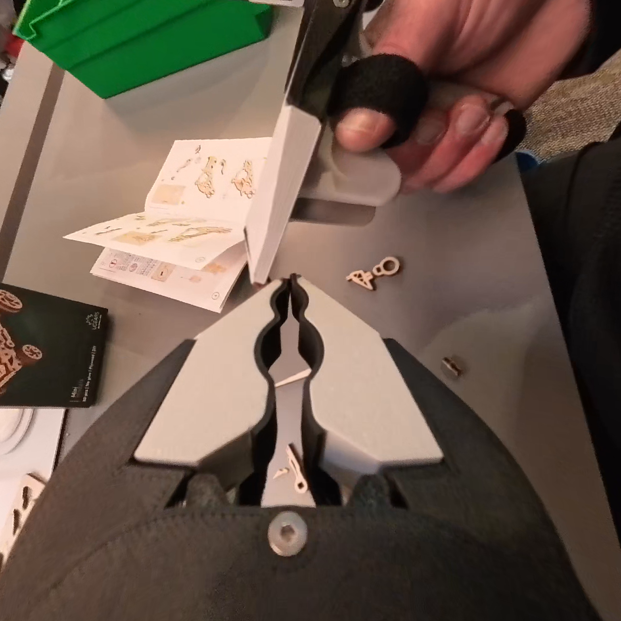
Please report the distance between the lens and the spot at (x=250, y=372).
8.3 centimeters.
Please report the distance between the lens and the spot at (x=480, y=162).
16.6 centimeters.
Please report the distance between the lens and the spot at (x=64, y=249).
36.5 centimeters.
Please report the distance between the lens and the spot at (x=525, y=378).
18.0 centimeters.
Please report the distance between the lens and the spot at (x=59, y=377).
25.5 centimeters.
